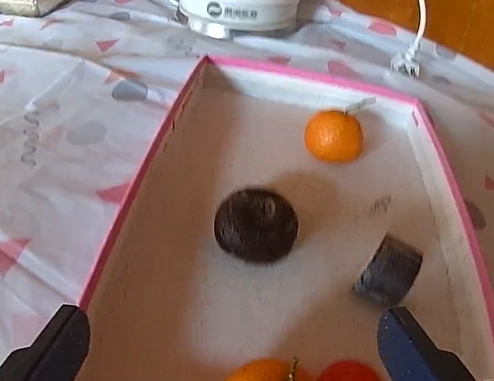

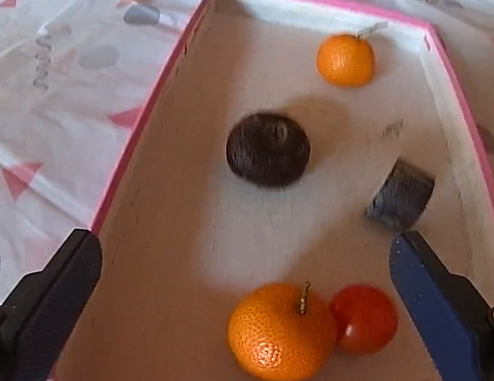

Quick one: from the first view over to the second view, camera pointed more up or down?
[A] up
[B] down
B
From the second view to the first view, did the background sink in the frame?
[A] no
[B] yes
B
